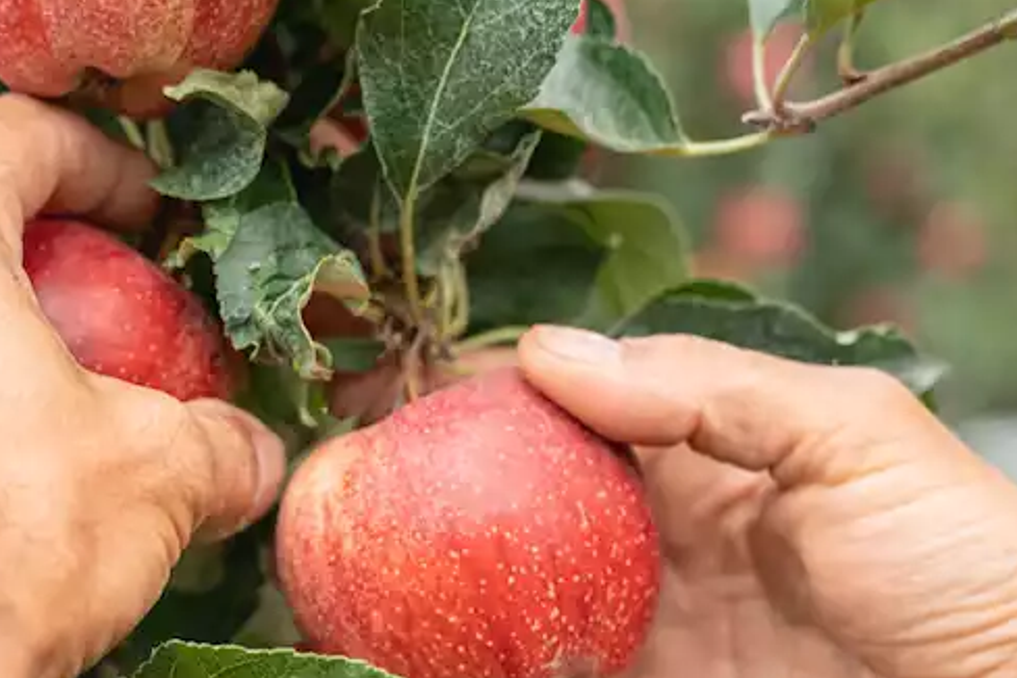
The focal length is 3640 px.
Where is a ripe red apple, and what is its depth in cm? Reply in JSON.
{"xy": [475, 552], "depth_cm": 59.4}
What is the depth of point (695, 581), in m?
0.73
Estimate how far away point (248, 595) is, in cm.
64.3
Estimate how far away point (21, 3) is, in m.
0.58
